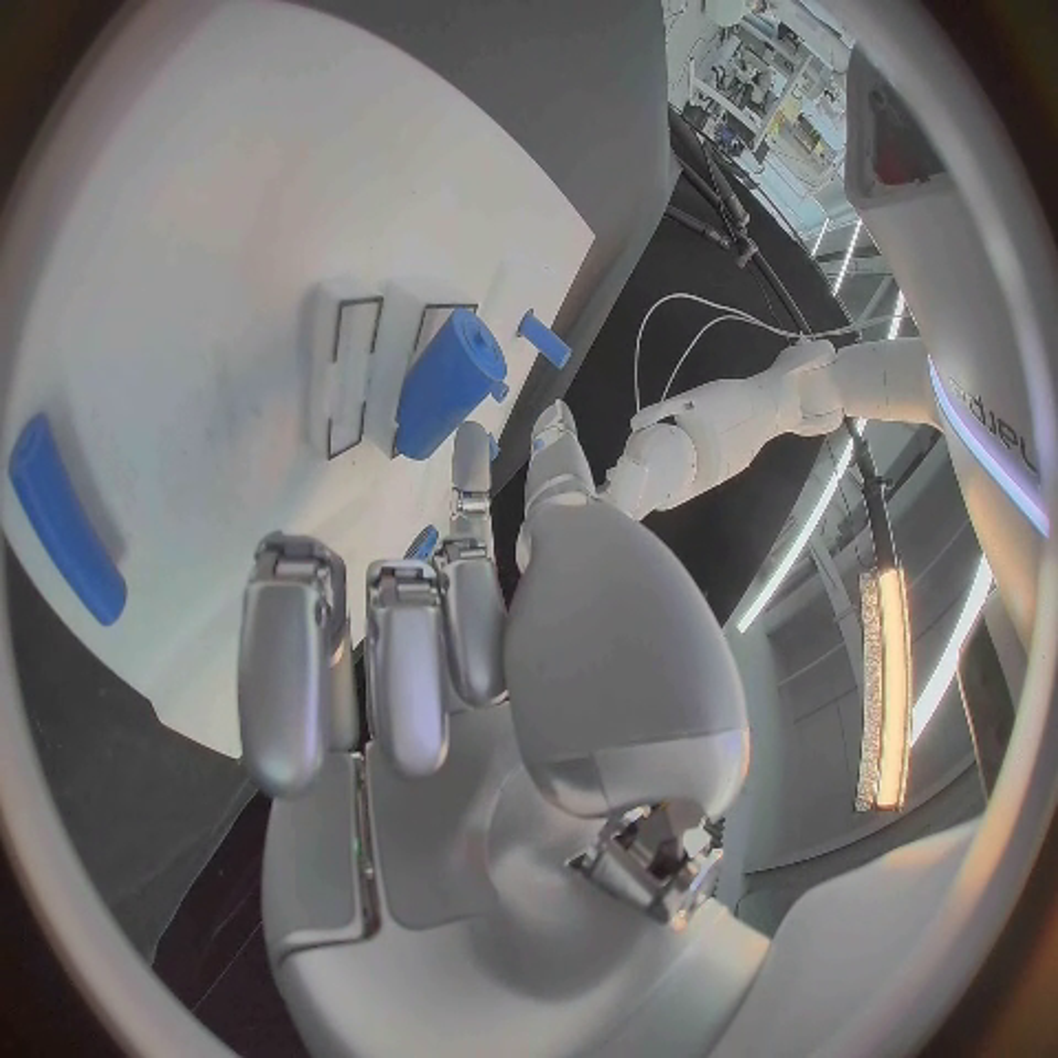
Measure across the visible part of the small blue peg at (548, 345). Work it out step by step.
True size ≈ 4.5 cm
Opposite edges: (522, 320), (567, 362)
Apparent size = √((567 - 522)² + (362 - 320)²) = 62 px
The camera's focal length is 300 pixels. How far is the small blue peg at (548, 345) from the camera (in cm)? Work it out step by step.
Distance = focal length × true size / apparent size = 300 × 4.5 / 62 = 21.8 cm
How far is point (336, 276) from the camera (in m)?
0.076
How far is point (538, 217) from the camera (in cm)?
15.1
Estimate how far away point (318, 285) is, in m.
0.072
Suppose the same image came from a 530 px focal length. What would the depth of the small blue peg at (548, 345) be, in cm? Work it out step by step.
Distance = focal length × true size / apparent size = 530 × 4.5 / 62 = 38.5 cm
